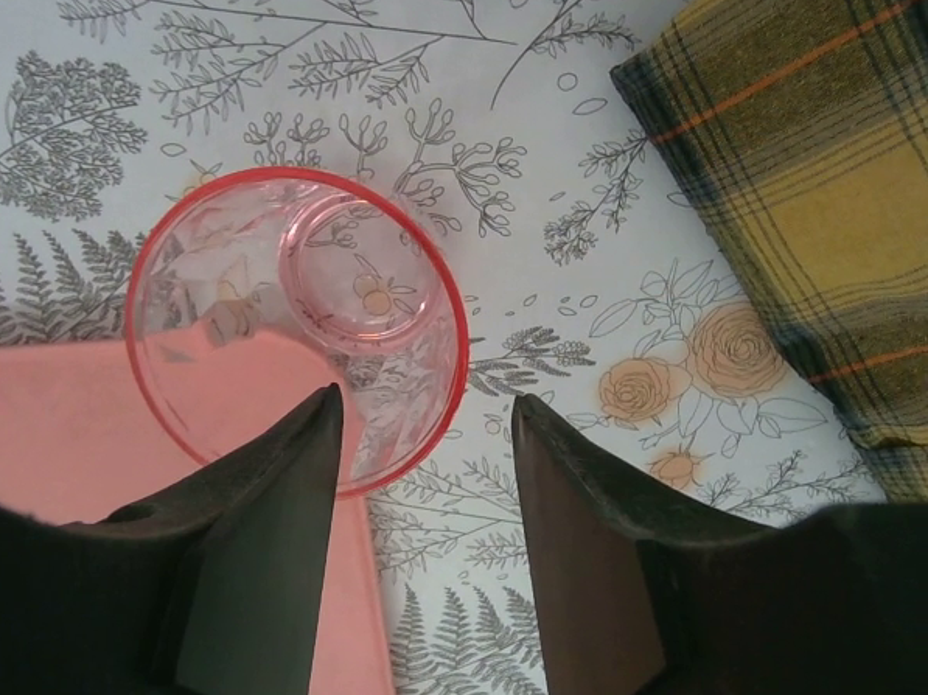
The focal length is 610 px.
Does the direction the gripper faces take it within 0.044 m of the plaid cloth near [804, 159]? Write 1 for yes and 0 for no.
0
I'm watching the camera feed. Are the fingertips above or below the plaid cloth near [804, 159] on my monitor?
below
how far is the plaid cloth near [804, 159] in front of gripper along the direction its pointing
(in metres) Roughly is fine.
0.07 m
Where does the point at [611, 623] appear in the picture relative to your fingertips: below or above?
below
